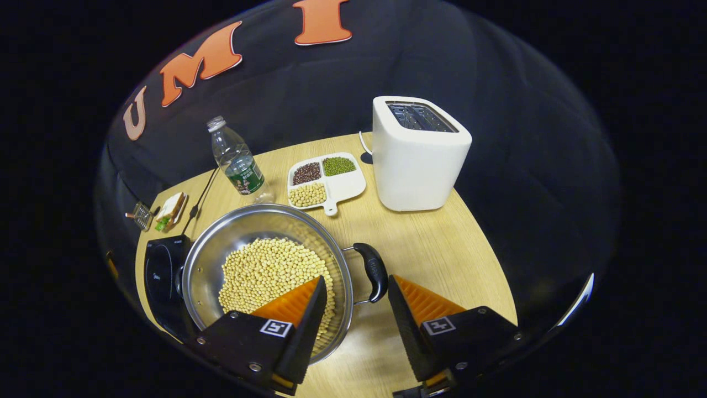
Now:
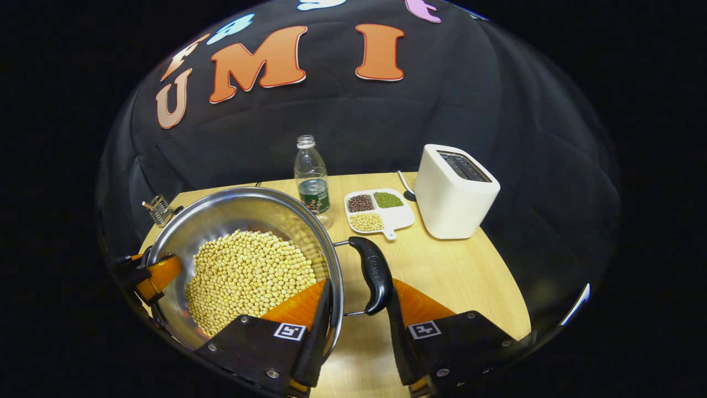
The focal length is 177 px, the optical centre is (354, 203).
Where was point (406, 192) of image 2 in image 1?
[364, 154]
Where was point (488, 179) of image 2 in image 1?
[454, 129]
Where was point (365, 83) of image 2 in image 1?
[308, 49]
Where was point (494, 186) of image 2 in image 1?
[462, 137]
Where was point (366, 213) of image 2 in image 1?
[308, 185]
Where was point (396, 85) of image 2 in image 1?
[345, 45]
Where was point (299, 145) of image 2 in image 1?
[209, 128]
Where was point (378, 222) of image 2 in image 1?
[318, 194]
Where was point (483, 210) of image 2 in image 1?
[453, 170]
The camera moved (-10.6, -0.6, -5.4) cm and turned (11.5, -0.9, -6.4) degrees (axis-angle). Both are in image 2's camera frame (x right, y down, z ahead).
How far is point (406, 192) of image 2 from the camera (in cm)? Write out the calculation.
Match in image 1: (364, 154)
Lens distortion: too large to triangulate
Depth by eye ≈ 48.3 cm
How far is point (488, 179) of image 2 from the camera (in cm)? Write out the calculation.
Match in image 1: (454, 129)
Lens distortion: too large to triangulate
Depth by eye ≈ 26.5 cm
